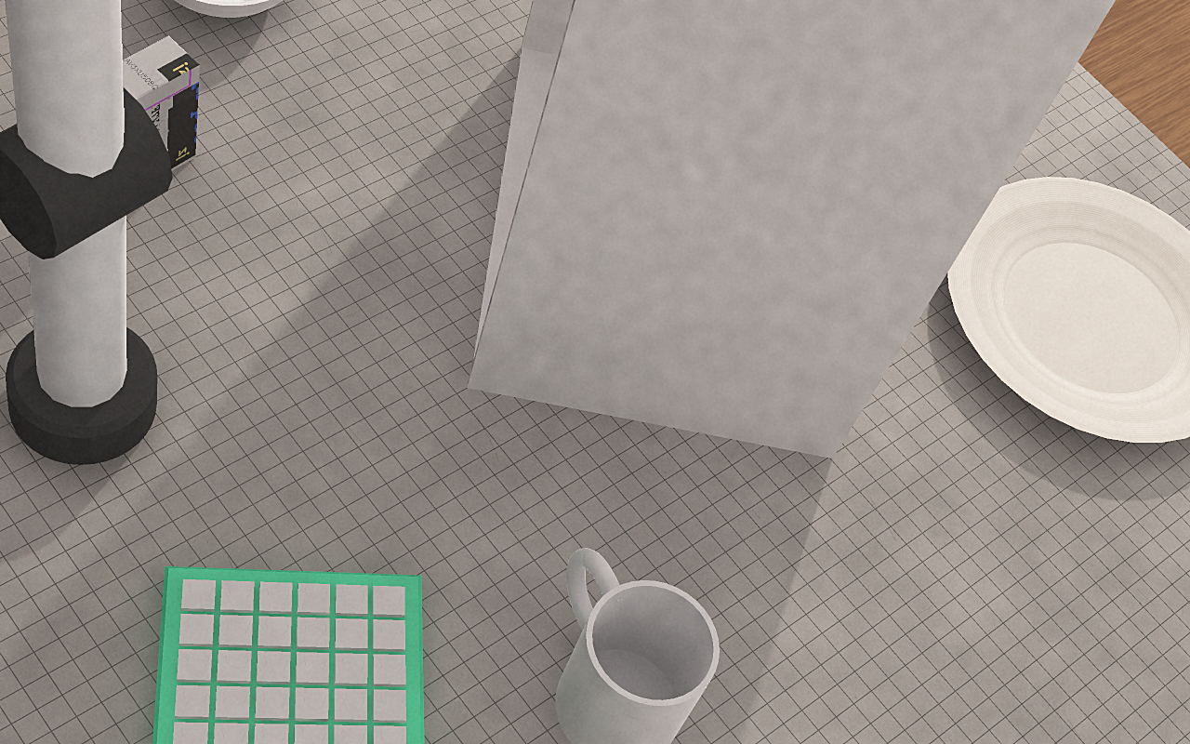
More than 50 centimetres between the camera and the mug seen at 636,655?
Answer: yes
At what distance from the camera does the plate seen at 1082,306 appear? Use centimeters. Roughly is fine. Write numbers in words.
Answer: one hundred sixteen centimetres
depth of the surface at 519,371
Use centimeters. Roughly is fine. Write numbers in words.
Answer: one hundred one centimetres
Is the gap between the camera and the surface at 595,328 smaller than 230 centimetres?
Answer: yes
